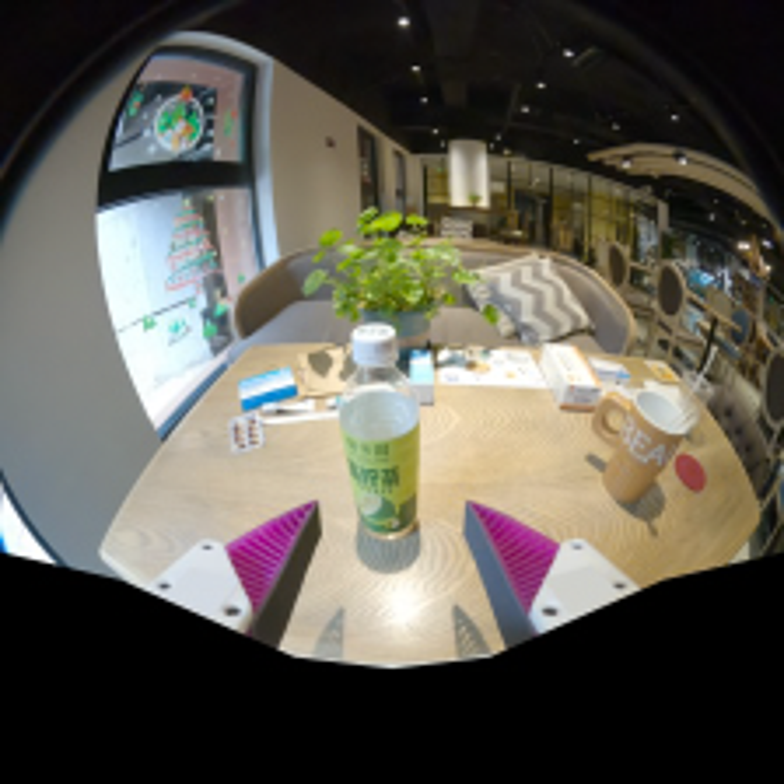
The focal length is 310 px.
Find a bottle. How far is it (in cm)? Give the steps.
Pixel: (379, 411)
Opposite edges: (341, 430), (418, 430)
Size in pixels = 418 - 341 = 77 px
Physical size: about 5.7 cm
Distance = focal length * physical size / size in pixels = 310 * 5.7 / 77 = 22.9 cm
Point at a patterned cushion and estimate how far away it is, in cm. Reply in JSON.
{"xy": [533, 295], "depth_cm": 119.5}
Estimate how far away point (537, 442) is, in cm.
40.4
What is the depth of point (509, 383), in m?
0.536
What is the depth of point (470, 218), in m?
3.836
